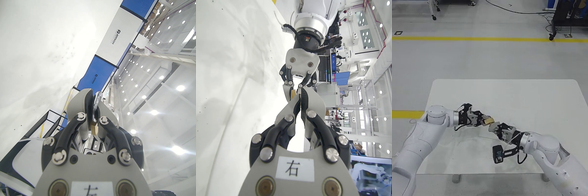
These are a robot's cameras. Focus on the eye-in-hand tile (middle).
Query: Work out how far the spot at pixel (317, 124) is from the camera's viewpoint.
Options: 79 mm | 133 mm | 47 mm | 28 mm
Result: 79 mm
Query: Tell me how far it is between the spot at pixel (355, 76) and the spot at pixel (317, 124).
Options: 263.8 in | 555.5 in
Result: 263.8 in
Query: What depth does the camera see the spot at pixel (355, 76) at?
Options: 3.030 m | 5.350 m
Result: 5.350 m
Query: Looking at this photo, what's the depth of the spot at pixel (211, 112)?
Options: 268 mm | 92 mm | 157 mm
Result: 157 mm
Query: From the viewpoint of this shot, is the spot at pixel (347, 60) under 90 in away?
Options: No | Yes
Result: No
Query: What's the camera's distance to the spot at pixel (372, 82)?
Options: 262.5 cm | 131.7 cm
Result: 262.5 cm
